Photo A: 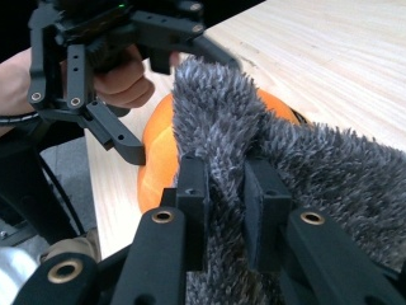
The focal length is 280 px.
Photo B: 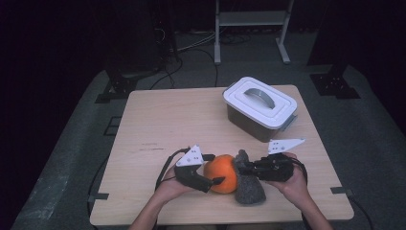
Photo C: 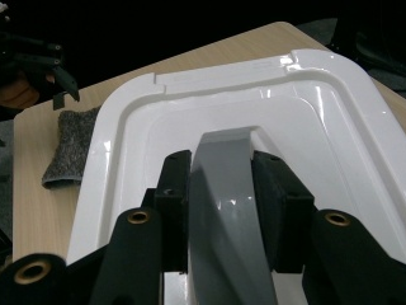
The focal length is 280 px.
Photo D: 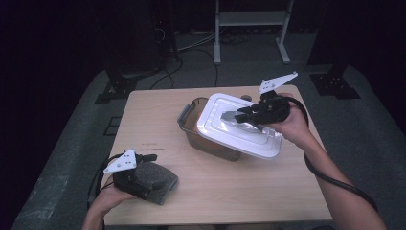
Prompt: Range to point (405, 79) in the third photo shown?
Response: 1.516 meters

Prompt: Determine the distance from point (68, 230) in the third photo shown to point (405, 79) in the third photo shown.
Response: 1.792 meters

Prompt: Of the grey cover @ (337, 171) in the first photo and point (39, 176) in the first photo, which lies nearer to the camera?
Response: the grey cover @ (337, 171) in the first photo

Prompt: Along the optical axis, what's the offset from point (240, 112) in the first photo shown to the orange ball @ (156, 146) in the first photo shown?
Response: 0.034 meters

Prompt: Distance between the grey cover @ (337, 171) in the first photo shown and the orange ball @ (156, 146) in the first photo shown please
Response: 0.068 meters

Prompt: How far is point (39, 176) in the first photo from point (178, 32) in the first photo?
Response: 0.382 meters

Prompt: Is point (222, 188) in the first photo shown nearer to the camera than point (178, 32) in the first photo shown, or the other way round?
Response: point (222, 188) in the first photo shown

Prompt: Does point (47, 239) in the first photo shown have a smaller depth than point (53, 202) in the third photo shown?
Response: nope

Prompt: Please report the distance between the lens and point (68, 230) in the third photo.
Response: 0.348 meters

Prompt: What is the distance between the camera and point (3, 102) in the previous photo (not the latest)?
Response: 0.339 meters

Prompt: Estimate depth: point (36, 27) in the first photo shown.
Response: 0.175 meters

